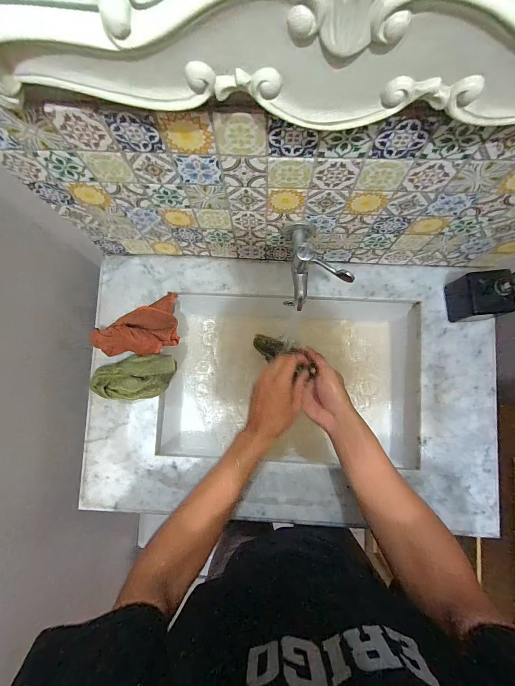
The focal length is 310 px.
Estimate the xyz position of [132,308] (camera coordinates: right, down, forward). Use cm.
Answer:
(-22.6, -6.1, 56.1)

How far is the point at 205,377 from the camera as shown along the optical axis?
0.68 meters

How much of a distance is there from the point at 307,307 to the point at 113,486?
49.7 centimetres

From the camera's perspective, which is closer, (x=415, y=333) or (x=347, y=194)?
(x=347, y=194)

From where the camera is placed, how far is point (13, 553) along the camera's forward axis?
1.535ft

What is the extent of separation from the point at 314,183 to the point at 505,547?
0.70m

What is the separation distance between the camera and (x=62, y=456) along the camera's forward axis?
22.51 inches

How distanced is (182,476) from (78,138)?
47.9 cm

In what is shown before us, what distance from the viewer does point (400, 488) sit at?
400 mm

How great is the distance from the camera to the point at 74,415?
1.971 feet

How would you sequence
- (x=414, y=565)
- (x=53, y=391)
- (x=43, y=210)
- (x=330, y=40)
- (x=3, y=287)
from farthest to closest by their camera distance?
(x=53, y=391) → (x=43, y=210) → (x=3, y=287) → (x=414, y=565) → (x=330, y=40)

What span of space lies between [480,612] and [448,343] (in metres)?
0.37

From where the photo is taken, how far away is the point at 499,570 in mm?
567

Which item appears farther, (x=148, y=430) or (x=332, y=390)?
(x=148, y=430)

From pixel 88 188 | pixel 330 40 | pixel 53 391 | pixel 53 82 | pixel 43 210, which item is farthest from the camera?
pixel 53 391

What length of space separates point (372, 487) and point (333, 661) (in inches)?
8.20

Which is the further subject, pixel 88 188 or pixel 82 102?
pixel 88 188

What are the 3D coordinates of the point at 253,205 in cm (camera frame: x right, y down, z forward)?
(-0.6, -17.5, 41.0)

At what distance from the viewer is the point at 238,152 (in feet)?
1.05

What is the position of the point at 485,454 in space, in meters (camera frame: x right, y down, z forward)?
(0.381, 0.188, 0.517)

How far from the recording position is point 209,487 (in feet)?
1.36

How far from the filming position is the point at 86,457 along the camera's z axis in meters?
0.53

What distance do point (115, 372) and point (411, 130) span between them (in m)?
0.49
